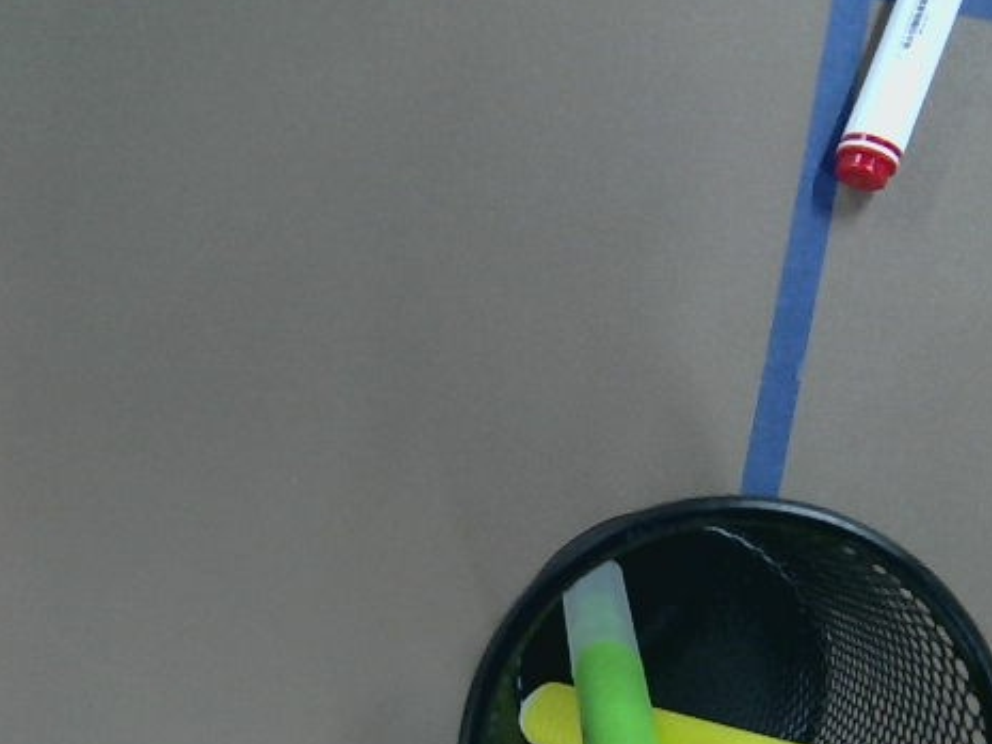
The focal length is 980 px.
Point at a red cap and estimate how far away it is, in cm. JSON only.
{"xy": [860, 167], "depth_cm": 24.3}
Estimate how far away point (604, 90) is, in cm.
25.2
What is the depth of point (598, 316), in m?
0.253
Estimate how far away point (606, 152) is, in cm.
25.3
